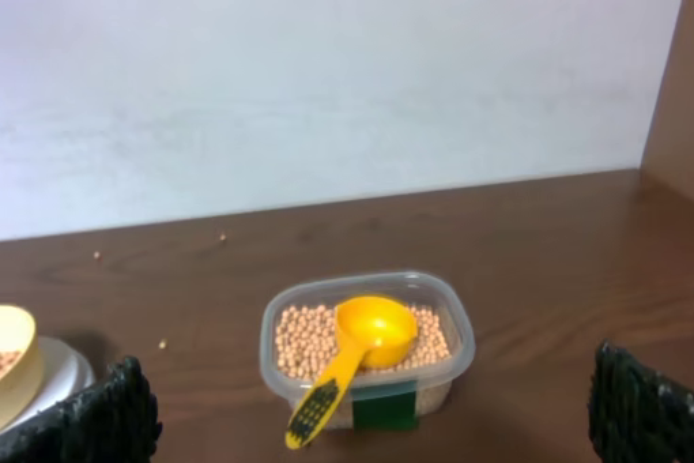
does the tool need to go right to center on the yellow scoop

Yep.

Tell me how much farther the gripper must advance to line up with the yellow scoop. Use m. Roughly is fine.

0.23 meters.

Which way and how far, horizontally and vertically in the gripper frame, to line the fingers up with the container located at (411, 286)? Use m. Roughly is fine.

Right by 0.04 meters, then down by 0.12 meters.

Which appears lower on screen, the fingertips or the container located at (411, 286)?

The fingertips.

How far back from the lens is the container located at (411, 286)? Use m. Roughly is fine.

0.38 meters.

